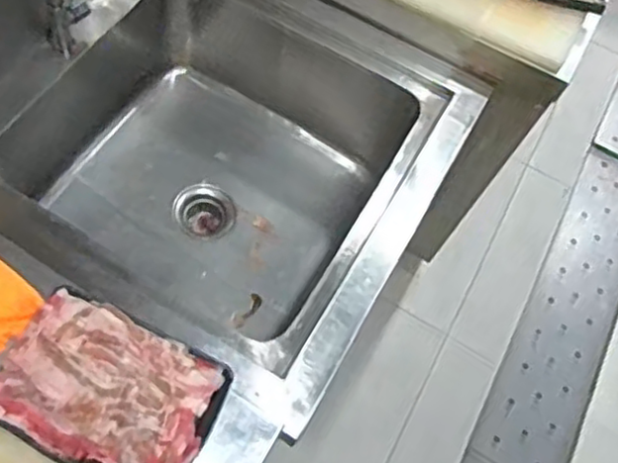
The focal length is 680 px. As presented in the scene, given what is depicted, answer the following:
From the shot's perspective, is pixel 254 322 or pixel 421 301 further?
pixel 421 301

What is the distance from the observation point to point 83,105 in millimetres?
1134

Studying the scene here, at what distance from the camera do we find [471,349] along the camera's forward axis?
1654 mm

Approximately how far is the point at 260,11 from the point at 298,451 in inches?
35.49

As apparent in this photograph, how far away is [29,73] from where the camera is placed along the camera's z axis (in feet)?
3.12

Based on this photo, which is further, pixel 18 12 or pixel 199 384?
pixel 18 12

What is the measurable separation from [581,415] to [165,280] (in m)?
1.00

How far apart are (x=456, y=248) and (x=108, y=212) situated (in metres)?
0.92

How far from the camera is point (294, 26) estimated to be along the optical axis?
1178mm

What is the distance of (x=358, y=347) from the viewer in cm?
161.6

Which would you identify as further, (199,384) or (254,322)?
(254,322)

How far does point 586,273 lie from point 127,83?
121.2 cm

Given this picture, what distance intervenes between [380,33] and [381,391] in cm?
80.6

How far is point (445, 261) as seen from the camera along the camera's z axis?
1.73 meters

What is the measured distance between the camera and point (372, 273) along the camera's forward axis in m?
0.91

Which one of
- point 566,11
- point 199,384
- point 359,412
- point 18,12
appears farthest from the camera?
point 359,412

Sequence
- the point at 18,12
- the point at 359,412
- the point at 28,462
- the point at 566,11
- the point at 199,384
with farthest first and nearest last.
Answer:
1. the point at 359,412
2. the point at 566,11
3. the point at 18,12
4. the point at 199,384
5. the point at 28,462

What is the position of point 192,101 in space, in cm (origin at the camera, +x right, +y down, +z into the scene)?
(-22.5, -24.8, 126.7)

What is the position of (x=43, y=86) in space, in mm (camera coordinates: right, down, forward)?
(-404, -219, 975)

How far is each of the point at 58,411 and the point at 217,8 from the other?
769mm

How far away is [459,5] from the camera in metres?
1.08

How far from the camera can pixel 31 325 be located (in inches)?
27.97

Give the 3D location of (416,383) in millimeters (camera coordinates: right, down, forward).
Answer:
(223, 328, 1596)
